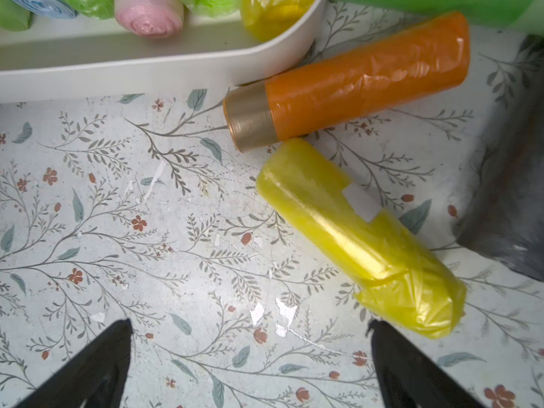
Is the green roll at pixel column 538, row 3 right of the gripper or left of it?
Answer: right
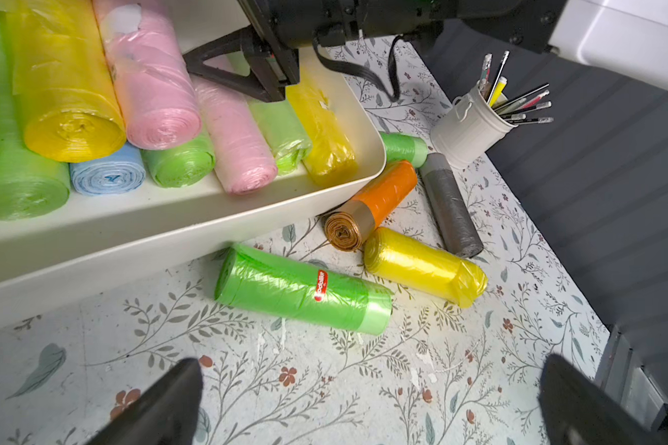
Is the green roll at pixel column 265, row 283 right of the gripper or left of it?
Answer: left
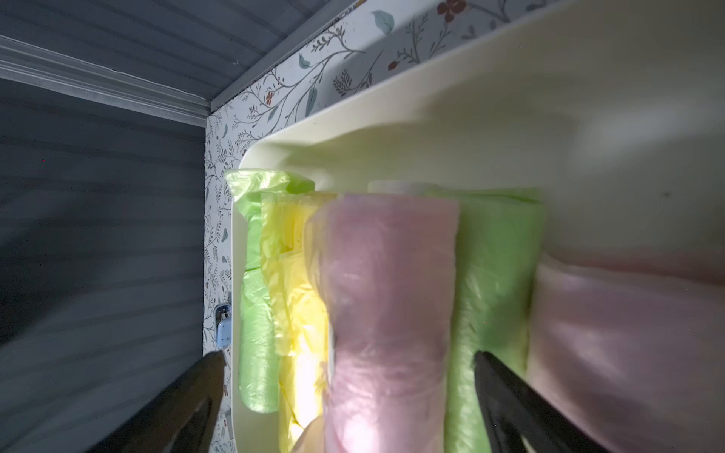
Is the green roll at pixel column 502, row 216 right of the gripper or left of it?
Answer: right
